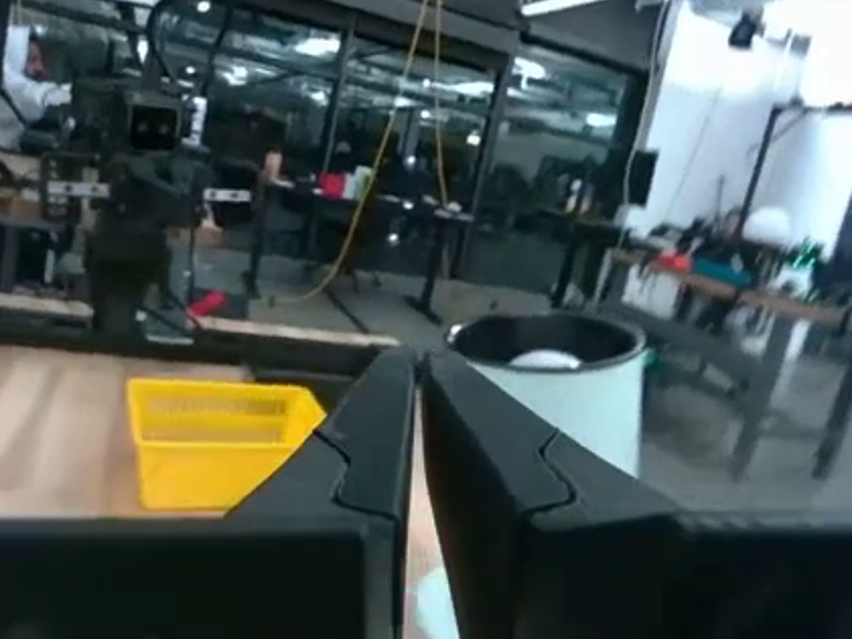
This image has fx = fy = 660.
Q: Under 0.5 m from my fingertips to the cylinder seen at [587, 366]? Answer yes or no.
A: yes
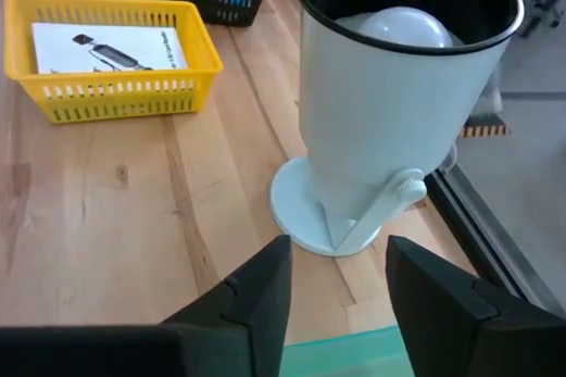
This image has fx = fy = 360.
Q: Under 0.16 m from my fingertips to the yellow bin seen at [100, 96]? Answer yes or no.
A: no
